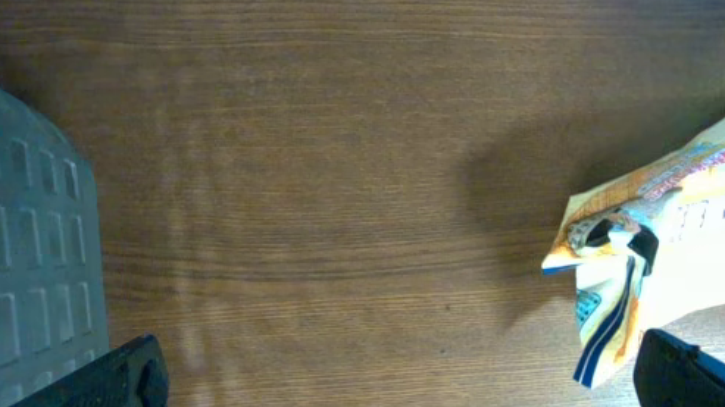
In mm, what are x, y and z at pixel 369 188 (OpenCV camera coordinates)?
(6, -10, 328)

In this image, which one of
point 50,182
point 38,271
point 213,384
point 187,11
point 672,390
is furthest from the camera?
point 187,11

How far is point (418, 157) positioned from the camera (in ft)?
1.083

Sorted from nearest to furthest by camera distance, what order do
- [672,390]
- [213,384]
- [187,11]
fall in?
[672,390]
[213,384]
[187,11]

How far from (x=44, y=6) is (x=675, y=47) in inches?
17.83

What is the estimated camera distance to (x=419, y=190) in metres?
0.328

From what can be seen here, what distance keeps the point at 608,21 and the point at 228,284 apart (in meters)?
0.331

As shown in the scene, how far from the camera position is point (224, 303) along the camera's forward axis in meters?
0.322

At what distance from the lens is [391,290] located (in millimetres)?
322

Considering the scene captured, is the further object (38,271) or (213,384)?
(213,384)

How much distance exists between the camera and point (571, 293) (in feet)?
1.056

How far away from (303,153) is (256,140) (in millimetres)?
33

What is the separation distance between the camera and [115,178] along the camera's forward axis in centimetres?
32.9

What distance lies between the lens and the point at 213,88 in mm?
334

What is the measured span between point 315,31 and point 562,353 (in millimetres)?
282

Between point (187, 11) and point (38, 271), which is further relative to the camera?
point (187, 11)

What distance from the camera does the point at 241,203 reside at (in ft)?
1.074

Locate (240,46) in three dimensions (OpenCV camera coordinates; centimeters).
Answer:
(-8.4, -10.9, 33.7)

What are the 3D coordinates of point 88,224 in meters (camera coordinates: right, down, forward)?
(-0.171, 0.013, 0.315)

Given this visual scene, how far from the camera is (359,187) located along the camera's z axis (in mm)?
328

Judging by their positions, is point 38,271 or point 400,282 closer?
point 38,271

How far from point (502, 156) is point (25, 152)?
0.279 m
